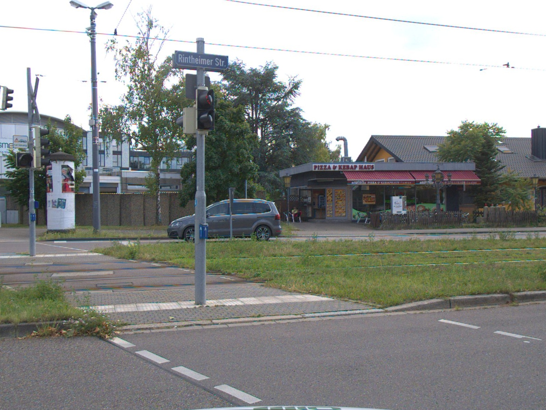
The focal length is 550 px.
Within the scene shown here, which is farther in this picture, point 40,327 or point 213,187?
point 213,187

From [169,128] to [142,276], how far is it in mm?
25231

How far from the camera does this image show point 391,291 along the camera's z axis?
8.50 m

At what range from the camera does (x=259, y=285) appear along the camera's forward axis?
9.93m

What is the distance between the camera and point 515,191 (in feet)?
118

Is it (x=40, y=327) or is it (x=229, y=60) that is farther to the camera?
(x=229, y=60)

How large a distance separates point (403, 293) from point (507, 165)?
41443mm

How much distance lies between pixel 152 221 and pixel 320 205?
12.5 meters

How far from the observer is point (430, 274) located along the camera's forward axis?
10.7 meters

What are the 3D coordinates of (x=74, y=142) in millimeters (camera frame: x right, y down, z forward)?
(-14645, -4393, 40538)

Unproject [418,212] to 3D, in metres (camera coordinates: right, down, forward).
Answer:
(9.06, 0.44, 34.28)

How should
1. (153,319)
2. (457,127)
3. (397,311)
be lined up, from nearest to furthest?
1. (153,319)
2. (397,311)
3. (457,127)

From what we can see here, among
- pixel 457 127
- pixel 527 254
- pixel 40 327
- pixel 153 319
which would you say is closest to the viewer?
pixel 40 327

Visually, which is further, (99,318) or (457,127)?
(457,127)

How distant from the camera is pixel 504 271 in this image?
11400 mm

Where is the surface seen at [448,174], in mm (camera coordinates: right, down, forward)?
(11046, -1806, 34724)

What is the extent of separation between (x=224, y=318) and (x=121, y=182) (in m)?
56.2

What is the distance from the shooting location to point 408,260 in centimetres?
1433

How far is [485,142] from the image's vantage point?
3942 cm

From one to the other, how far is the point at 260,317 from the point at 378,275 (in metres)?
3.93

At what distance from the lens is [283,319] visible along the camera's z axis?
701 centimetres

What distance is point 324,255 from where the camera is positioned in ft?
52.8

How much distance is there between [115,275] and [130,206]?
29950 millimetres
